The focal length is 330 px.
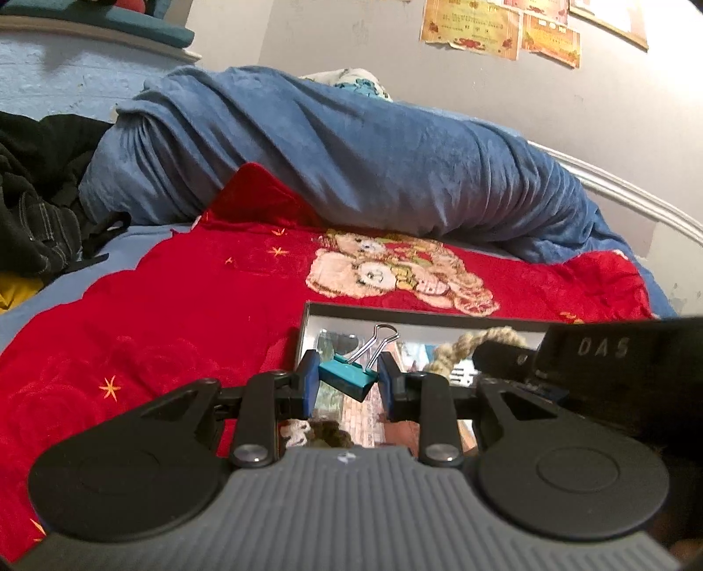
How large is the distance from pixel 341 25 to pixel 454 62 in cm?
47.5

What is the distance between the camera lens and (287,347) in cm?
27.8

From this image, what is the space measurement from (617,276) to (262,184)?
0.76 meters

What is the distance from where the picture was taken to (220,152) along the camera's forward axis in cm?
49.3

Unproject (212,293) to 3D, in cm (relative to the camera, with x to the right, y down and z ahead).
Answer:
(-14.8, 1.5, 33.6)

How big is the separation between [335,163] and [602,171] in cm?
107.1

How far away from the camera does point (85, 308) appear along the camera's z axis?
0.24 m

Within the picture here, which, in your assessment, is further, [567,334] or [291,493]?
[567,334]

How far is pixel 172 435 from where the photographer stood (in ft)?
0.20

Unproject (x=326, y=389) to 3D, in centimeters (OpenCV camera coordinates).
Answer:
(-1.6, 8.5, 24.2)

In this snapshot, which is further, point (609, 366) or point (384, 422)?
point (384, 422)

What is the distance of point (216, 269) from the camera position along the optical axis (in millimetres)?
392

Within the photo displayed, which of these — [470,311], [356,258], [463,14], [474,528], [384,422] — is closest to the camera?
[474,528]

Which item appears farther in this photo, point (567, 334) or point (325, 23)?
point (325, 23)

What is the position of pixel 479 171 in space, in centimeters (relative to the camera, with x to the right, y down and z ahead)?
(26.4, -21.6, 59.5)

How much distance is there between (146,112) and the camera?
436mm

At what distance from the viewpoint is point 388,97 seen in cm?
89.8

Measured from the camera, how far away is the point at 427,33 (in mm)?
953

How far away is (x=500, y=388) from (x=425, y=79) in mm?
1237

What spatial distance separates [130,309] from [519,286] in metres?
0.59

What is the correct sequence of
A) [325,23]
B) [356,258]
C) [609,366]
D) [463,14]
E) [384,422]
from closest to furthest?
[609,366] → [384,422] → [356,258] → [463,14] → [325,23]

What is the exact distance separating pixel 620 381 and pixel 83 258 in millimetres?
576

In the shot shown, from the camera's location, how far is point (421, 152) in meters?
0.56
